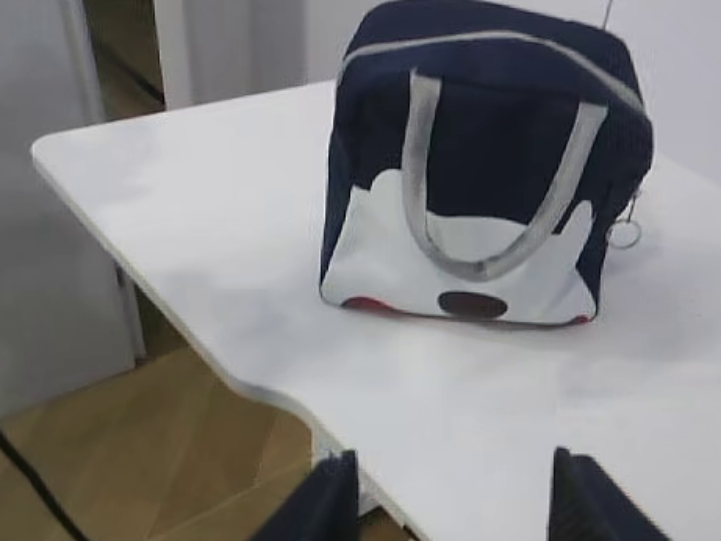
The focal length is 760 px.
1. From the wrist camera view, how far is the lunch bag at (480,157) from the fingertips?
Approximately 16.6 in.
